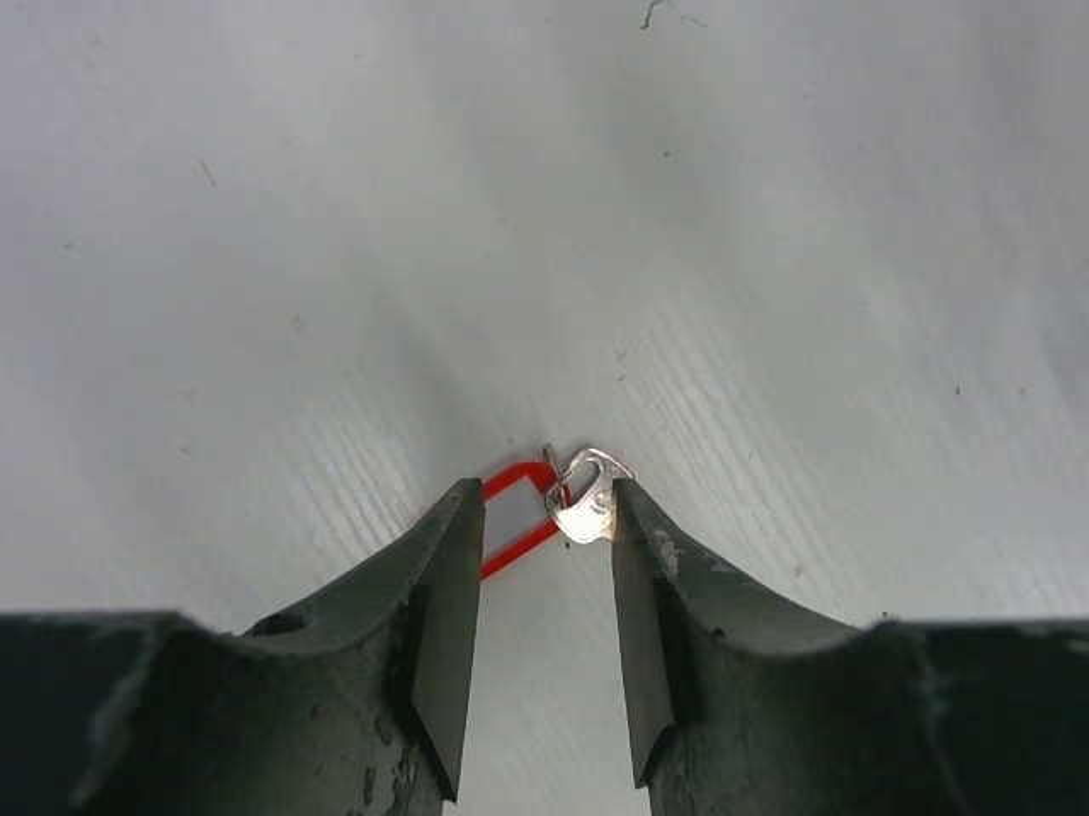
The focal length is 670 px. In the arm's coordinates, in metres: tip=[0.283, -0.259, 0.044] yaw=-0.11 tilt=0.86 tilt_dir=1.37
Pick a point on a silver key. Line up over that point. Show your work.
Silver key: pixel (587, 522)
Spot straight below the gripper: (533, 474)
Gap right in the picture: about 0.014 m
Gap up in the picture: about -0.012 m
Picture right, in the arm's axes = (cos(yaw), sin(yaw)) = (cos(-0.11), sin(-0.11)) = (0.994, -0.110)
Picture up, in the arm's axes = (-sin(yaw), cos(yaw)) = (0.110, 0.994)
Move = gap right * picture right + gap up * picture up = 0.014 * (0.994, -0.110) + (-0.012) * (0.110, 0.994) = (0.013, -0.013) m
Target = tip + move = (0.283, -0.259) + (0.013, -0.013) = (0.296, -0.272) m
Length of the move = sqrt(0.013^2 + (-0.013)^2) = 0.018 m
Lined up to begin with (within 0.02 m)? 0.018 < 0.02, so yes
